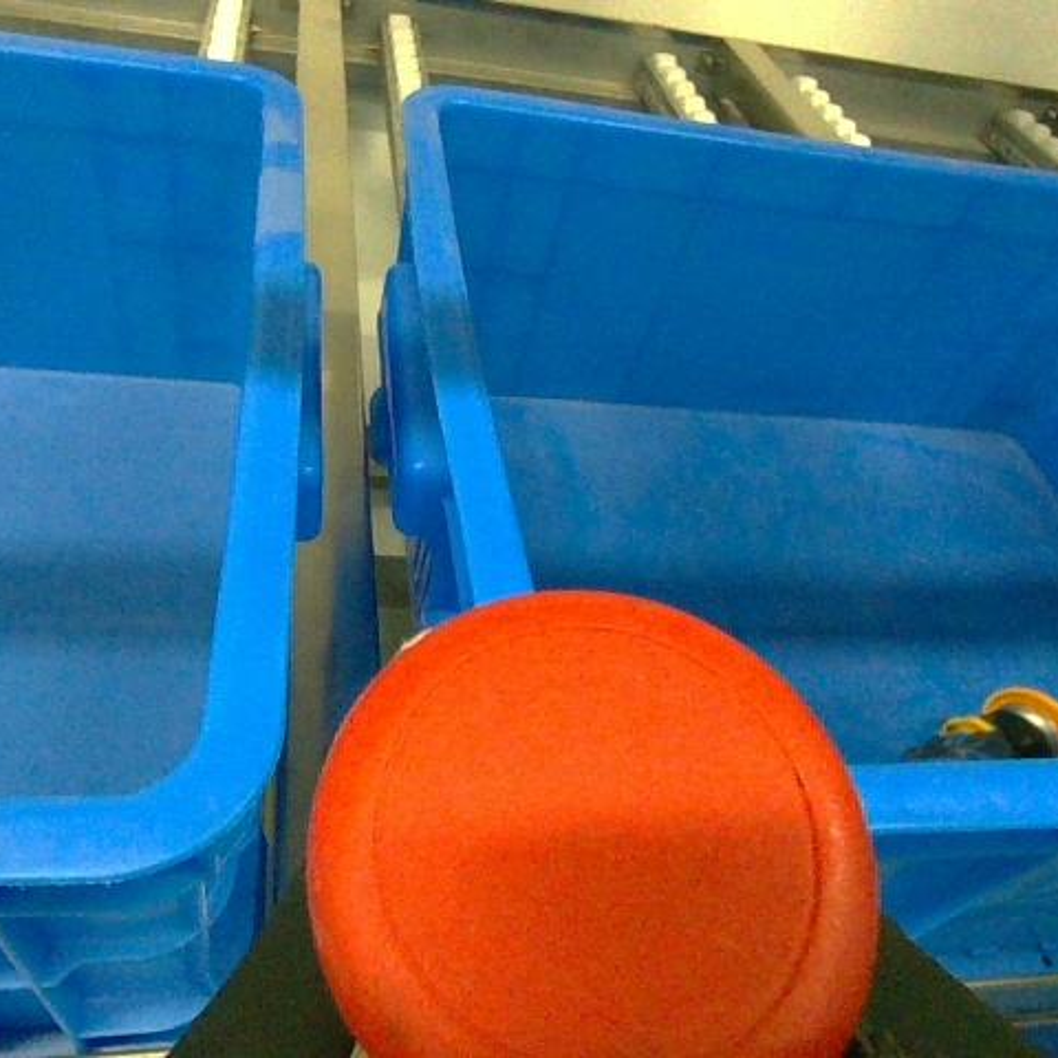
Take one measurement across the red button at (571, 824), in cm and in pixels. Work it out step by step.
True span: about 3.9 cm
Edge pixels: (311, 824), (867, 824)
Span in pixels = 867 - 311 = 556 px
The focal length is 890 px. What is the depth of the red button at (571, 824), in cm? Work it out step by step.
Distance from the camera = focal length * true span / span in pixels = 890 * 3.9 / 556 = 6.2 cm
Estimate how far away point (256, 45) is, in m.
0.811
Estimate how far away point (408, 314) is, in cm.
28.6
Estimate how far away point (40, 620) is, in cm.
35.9
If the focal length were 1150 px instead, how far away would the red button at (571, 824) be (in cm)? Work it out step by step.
Distance from the camera = focal length * true span / span in pixels = 1150 * 3.9 / 556 = 8.1 cm
